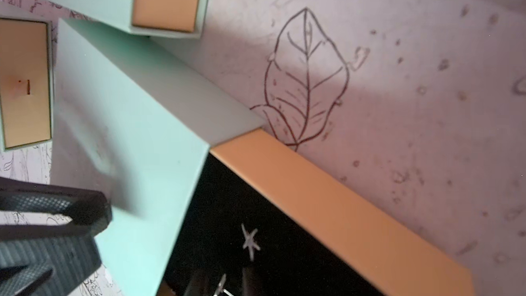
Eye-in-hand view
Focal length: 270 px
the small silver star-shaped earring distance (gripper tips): 1.7 cm.
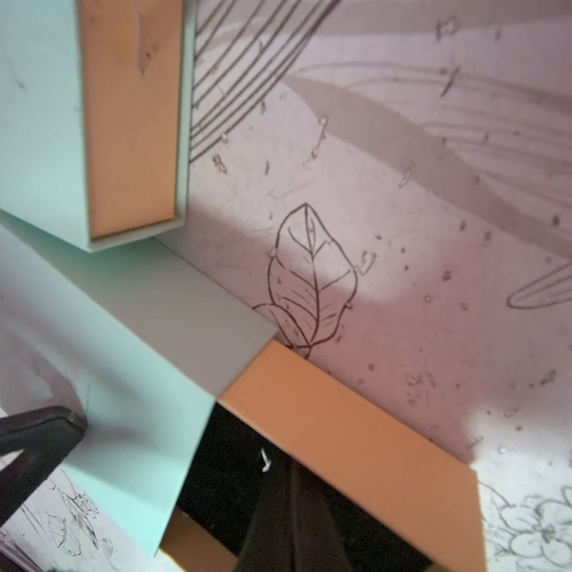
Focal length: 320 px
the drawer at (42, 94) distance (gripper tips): 10.9 cm.
